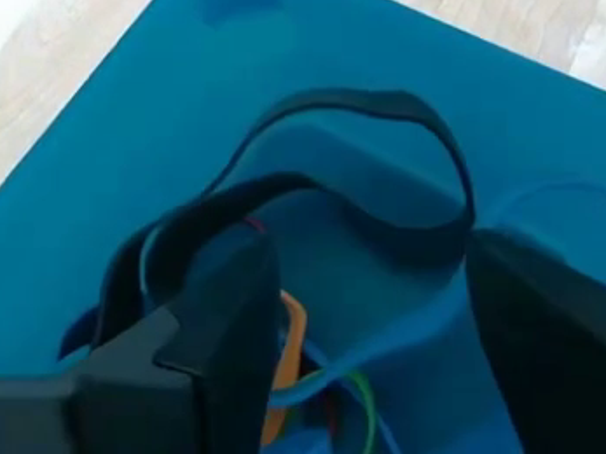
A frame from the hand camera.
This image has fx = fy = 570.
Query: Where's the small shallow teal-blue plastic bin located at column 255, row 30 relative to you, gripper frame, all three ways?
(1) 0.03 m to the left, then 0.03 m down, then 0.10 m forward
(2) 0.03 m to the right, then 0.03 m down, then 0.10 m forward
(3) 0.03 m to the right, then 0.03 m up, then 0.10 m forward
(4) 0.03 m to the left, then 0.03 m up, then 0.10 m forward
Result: (4) 0.03 m to the left, then 0.03 m up, then 0.10 m forward
